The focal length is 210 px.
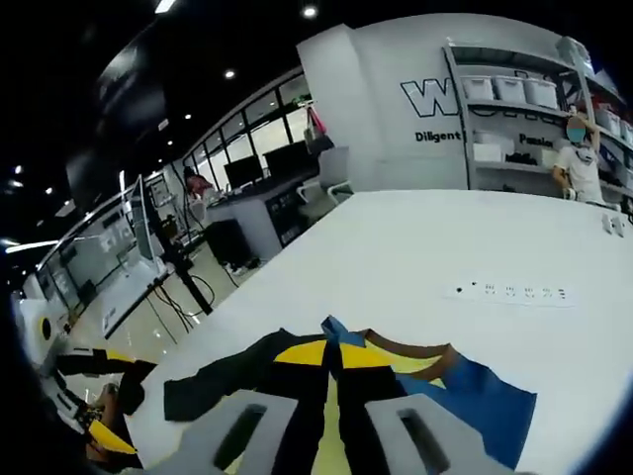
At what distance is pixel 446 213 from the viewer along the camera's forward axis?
56.1cm

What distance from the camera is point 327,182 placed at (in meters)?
2.11

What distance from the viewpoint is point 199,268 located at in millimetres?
2756

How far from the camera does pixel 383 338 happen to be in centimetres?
26.9

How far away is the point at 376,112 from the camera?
194.9 centimetres

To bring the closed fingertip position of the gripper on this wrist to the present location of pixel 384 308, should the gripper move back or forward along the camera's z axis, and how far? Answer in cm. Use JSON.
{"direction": "forward", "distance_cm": 19.7}

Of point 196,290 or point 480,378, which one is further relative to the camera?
point 196,290

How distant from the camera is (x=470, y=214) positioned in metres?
0.52

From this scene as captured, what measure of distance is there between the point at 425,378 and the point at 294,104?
149.65 inches

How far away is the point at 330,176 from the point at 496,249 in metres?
1.90

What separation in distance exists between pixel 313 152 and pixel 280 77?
1.85m

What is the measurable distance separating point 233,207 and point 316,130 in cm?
130.7

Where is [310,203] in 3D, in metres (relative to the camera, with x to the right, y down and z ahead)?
(-0.182, -0.472, 2.175)

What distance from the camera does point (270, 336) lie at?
30.6 centimetres

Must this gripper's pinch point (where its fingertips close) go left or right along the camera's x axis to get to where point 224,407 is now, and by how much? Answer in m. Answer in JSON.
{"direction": "left", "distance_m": 0.043}

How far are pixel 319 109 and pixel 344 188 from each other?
1.14m

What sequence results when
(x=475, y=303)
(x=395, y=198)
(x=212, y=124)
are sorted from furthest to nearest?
(x=212, y=124) → (x=395, y=198) → (x=475, y=303)

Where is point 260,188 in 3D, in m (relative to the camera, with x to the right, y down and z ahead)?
(-0.779, -0.694, 2.287)

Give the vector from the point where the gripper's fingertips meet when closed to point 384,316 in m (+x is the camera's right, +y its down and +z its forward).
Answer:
(0.079, 0.053, 0.183)

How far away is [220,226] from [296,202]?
979 millimetres

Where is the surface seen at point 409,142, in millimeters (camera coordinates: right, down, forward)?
(953, -1221, 2052)

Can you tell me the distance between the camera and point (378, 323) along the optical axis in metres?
0.30

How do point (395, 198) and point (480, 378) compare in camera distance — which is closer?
point (480, 378)

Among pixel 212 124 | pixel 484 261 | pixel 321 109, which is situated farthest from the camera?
pixel 212 124

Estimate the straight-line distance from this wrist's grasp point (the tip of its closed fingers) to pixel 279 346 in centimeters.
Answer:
20.5

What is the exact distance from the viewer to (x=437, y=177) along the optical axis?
2.693 ft

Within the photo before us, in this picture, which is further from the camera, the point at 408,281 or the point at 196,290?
the point at 196,290
